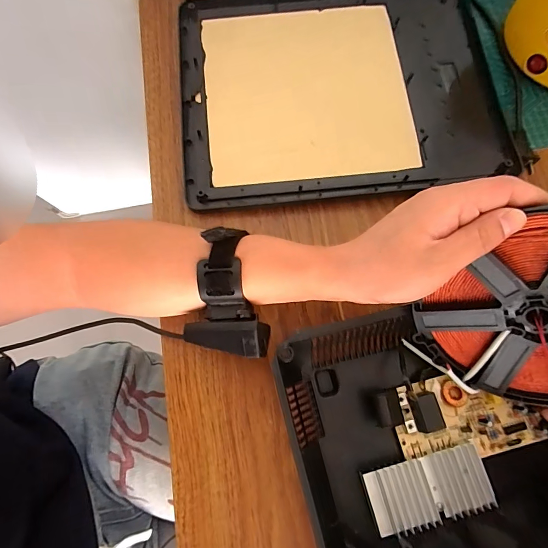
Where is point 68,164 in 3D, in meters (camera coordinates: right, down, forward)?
(-0.462, -0.247, 0.794)

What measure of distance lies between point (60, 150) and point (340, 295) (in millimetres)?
772

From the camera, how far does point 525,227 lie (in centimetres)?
24.3

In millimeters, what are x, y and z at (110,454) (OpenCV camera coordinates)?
(-179, 197, 394)

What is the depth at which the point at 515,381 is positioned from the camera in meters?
0.306

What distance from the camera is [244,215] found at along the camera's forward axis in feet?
1.244

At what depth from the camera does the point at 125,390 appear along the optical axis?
42.9cm

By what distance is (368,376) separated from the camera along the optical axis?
0.361 m

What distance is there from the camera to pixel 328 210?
38.5 centimetres

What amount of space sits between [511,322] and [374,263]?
0.119 metres

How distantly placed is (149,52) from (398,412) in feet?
1.558

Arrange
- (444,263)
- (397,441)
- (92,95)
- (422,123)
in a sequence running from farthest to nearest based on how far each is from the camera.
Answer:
(92,95)
(422,123)
(397,441)
(444,263)

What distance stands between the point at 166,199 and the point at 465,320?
303 mm

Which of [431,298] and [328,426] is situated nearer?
[431,298]

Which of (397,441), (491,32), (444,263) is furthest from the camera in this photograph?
(491,32)

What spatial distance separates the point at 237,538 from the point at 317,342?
176 mm

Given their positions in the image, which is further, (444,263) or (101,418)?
(101,418)

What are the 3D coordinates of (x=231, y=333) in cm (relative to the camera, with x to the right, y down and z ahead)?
(-3.5, 4.9, 29.9)

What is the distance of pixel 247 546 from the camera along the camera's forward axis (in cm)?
30.7

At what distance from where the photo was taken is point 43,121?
0.709m

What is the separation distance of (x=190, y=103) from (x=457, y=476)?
0.446 meters

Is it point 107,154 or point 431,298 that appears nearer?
point 431,298

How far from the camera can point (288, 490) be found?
1.043 ft
